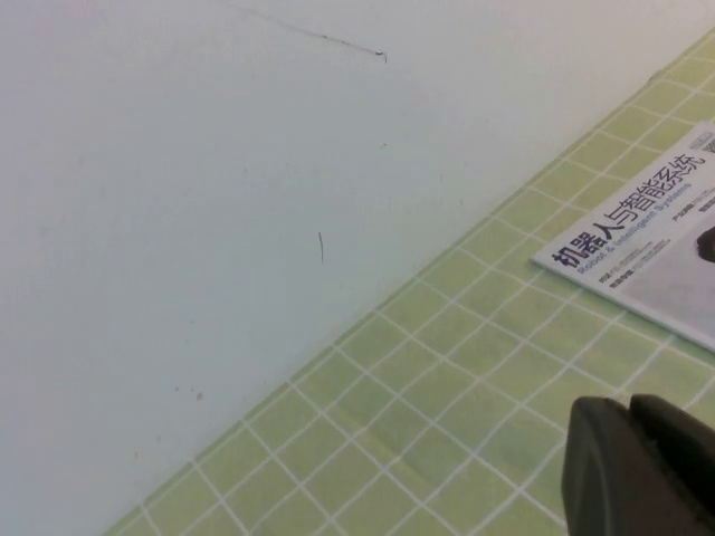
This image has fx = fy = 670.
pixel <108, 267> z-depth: 452 millimetres
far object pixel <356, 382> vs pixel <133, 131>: pixel <356, 382>
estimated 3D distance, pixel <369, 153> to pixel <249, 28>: 145 millimetres
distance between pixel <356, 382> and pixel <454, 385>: 89 millimetres
